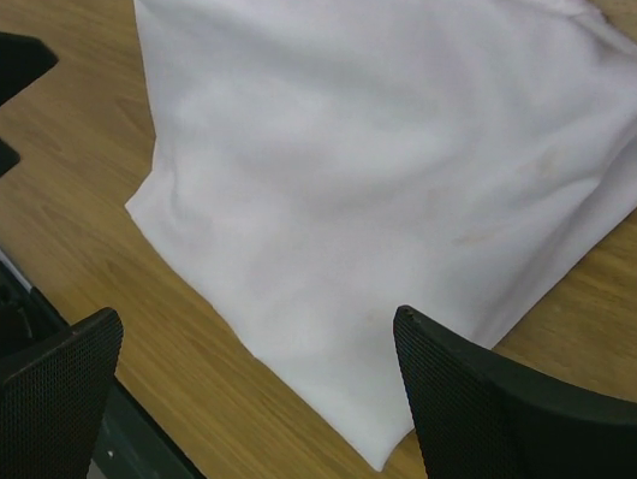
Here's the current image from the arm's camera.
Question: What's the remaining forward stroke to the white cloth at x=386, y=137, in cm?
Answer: Roughly 7.6 cm ahead of the tips.

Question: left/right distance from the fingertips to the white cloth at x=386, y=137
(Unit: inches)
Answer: 2.0 in right, approximately.

